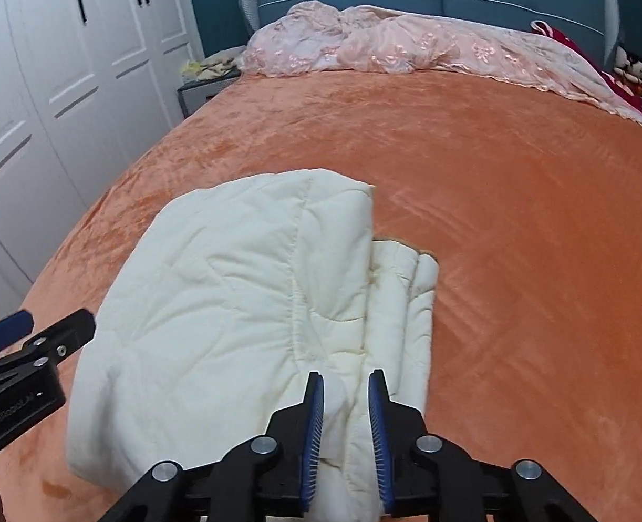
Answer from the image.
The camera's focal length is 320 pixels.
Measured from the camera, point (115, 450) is 15.0 cm away.
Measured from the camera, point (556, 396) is 20.7 cm away.
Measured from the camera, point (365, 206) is 23.6 cm away.
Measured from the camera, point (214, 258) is 21.6 cm away.
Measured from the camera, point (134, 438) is 14.7 cm away.
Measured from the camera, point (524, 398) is 21.5 cm away.
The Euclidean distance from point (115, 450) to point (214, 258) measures 14.7 cm.
